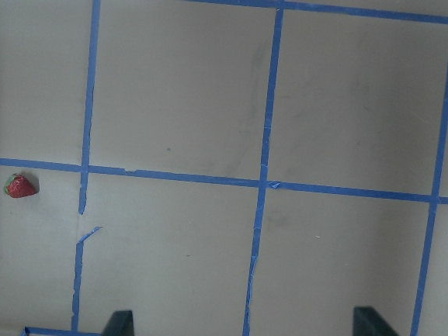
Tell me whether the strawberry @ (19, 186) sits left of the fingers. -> Yes
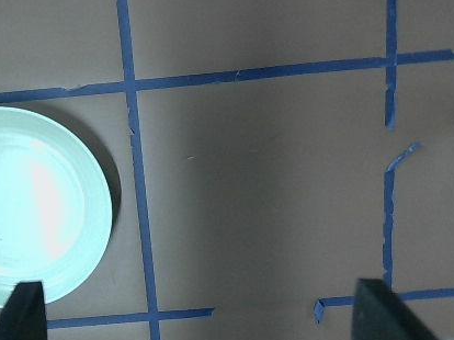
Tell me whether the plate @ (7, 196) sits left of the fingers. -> Yes
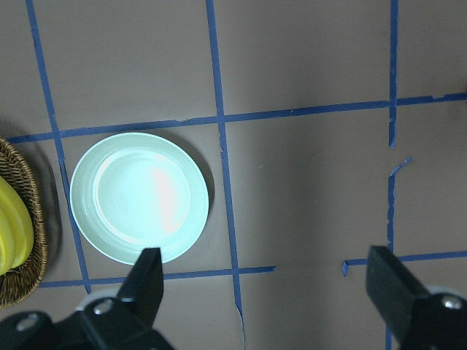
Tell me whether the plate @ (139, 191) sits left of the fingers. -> Yes
